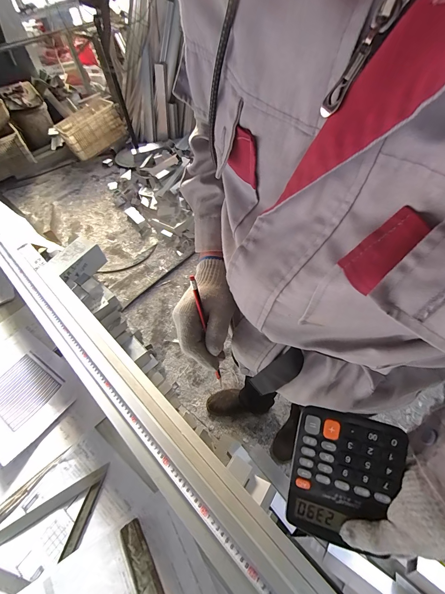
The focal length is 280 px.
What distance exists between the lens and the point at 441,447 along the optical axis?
290mm

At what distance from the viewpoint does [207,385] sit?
123.0 centimetres

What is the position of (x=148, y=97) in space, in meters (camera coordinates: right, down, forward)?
(-0.583, -1.572, 2.193)

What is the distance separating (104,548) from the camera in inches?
18.98

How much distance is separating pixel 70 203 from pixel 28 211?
1.026 ft

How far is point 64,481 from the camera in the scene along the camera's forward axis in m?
0.547

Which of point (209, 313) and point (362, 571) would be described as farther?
point (362, 571)

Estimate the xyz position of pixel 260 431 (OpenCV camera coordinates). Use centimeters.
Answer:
(15.0, 52.8, 110.0)

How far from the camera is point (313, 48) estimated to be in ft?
0.428

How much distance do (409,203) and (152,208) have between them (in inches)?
73.64

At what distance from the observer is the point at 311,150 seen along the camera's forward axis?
0.507ft

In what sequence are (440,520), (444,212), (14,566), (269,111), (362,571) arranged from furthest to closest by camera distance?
(362,571) > (14,566) > (440,520) > (269,111) > (444,212)

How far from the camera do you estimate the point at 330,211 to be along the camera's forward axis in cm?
18.7

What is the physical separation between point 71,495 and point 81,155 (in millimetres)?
2440

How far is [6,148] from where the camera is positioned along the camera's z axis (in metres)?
2.167

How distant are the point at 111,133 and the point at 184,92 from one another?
256.0 centimetres

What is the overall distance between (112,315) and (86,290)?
132 mm

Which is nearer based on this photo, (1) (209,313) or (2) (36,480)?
(1) (209,313)

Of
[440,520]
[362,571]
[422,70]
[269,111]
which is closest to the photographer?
[422,70]

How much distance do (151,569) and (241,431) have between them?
0.676 metres

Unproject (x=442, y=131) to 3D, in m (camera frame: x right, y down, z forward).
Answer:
(0.095, -0.071, 0.120)

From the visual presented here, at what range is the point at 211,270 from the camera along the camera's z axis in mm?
393

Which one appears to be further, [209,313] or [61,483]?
[61,483]
